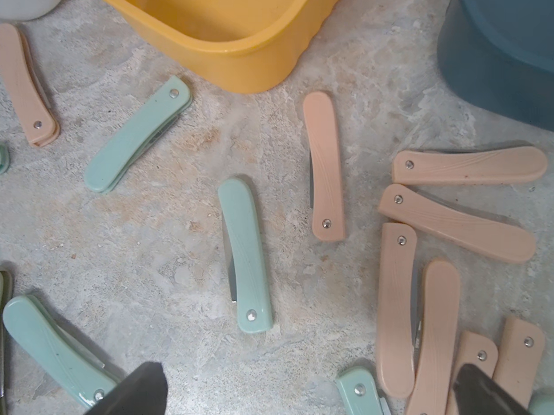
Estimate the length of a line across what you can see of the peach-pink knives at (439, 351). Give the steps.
Actual size: about 2.0 cm
Edges: (420, 349), (453, 353)
Size in pixels = sqrt((453 - 420)^2 + (353 - 349)^2) = 33 px
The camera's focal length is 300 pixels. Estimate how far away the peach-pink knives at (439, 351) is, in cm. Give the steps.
Distance = focal length * actual size / size in pixels = 300 * 2.0 / 33 = 18.2 cm
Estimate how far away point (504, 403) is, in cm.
7.4
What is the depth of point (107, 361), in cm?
20.4
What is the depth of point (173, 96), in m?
0.225
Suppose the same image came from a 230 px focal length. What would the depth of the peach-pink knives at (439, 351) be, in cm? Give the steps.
Distance = focal length * actual size / size in pixels = 230 * 2.0 / 33 = 13.9 cm
